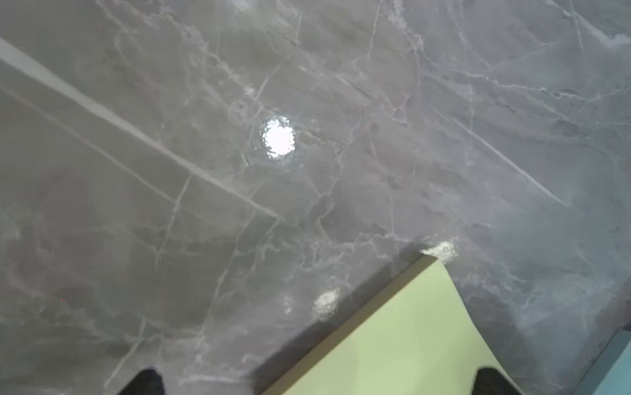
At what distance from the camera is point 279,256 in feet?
0.469

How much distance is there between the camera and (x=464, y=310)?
157 millimetres

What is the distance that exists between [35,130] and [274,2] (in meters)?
0.082

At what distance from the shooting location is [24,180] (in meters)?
0.118

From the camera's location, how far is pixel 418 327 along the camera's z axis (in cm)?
15.2

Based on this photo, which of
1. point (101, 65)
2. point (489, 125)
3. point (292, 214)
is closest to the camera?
point (101, 65)

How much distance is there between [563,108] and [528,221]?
0.051m

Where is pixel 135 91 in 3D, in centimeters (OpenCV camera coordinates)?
(-5.5, -3.1, 12.6)

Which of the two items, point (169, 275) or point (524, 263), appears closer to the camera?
point (169, 275)

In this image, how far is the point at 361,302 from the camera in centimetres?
15.4

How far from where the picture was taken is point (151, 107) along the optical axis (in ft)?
0.420

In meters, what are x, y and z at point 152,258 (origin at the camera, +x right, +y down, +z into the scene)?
(-0.050, 0.017, 0.130)

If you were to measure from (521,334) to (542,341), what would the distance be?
12 millimetres

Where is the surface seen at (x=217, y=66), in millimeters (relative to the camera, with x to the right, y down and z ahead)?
(-32, -40, 134)

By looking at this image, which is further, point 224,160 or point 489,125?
point 489,125

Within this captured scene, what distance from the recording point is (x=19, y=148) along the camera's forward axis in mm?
118

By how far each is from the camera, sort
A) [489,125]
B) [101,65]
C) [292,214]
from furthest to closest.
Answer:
[489,125], [292,214], [101,65]

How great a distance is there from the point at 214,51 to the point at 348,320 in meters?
0.097

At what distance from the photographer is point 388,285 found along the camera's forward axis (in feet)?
0.514

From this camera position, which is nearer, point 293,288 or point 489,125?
point 293,288

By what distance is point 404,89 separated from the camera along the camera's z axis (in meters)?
0.156

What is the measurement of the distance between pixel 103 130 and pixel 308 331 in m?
0.089

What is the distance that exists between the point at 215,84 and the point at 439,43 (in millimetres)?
89
